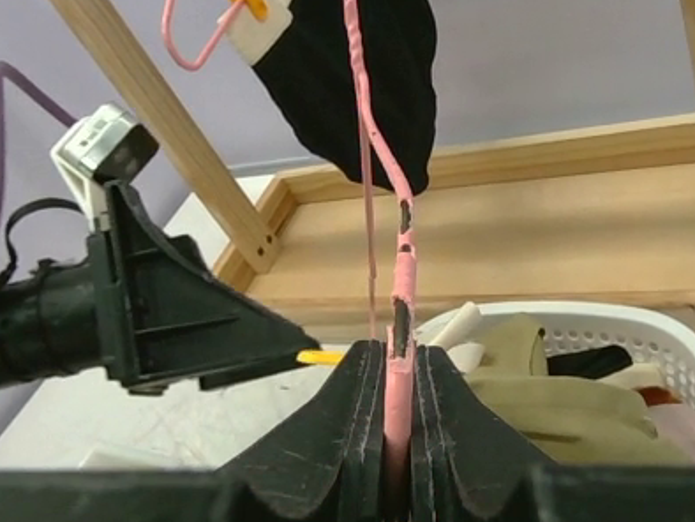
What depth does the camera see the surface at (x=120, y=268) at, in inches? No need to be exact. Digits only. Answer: 13
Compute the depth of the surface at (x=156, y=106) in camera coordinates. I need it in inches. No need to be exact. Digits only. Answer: 28
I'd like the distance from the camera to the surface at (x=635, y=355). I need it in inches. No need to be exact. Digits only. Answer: 18
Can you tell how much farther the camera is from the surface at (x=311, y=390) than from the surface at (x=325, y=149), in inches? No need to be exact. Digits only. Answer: 5
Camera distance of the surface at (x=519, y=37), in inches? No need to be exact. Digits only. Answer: 29
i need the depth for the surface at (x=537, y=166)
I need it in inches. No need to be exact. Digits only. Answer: 28
